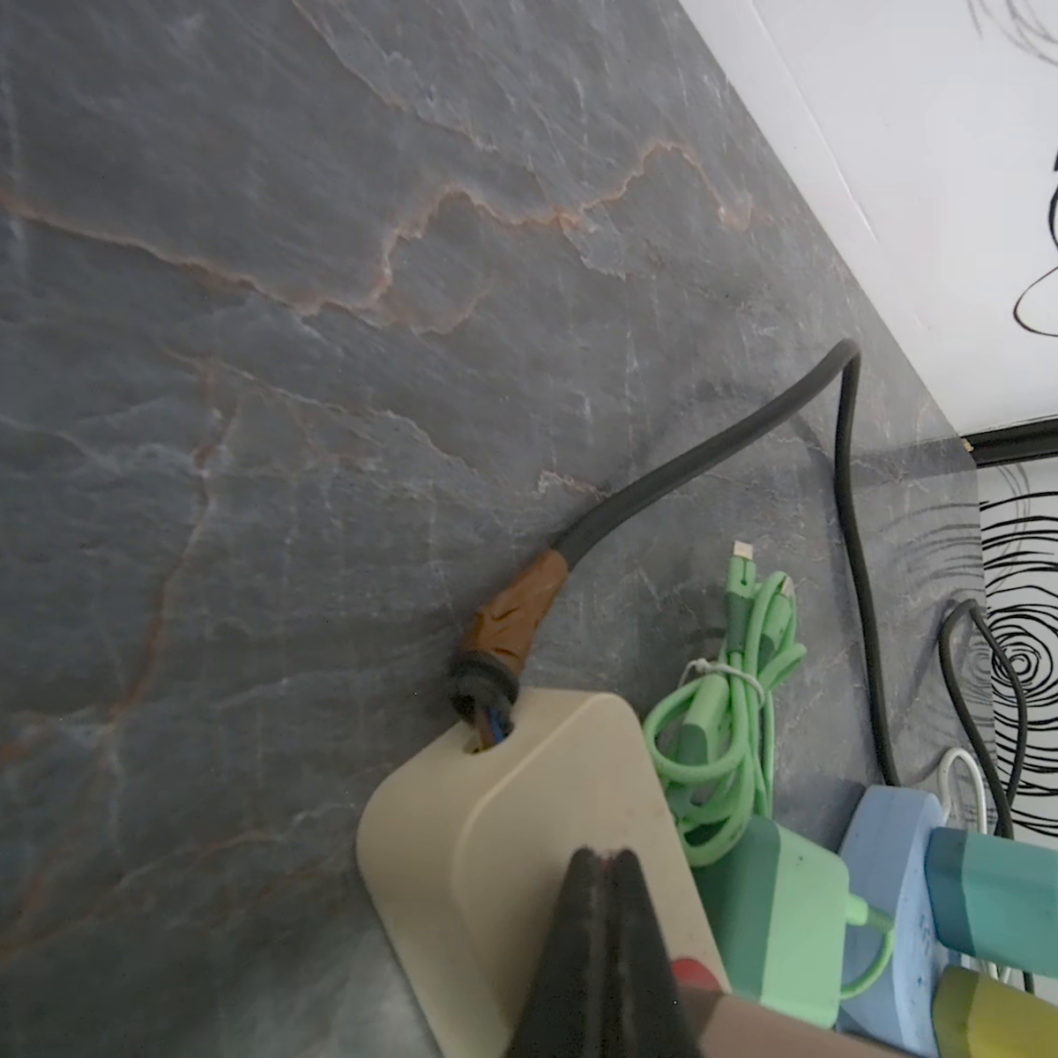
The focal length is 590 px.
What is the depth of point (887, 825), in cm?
25.1
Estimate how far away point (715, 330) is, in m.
0.21
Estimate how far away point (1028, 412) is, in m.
0.59
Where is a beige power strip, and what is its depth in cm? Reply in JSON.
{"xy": [471, 831], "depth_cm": 8.4}
